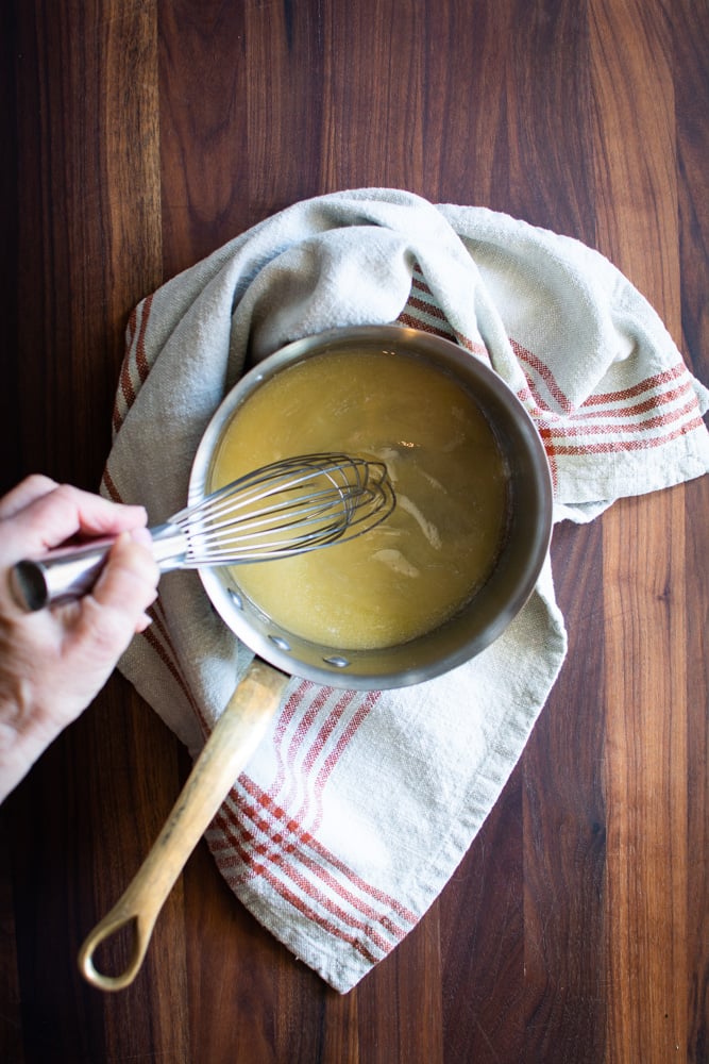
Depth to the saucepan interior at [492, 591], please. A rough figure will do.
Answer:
0.61 m.
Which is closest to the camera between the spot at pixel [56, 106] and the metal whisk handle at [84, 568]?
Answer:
The metal whisk handle at [84, 568].
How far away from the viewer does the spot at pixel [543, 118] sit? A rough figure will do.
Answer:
0.65 m.
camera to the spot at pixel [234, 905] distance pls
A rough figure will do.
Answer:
0.64 m.
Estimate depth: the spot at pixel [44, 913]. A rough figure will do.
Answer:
0.64 m.
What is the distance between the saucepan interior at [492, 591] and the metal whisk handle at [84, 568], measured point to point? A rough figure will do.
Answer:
0.22 m.
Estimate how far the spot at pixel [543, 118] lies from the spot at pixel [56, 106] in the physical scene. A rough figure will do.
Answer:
0.26 m.
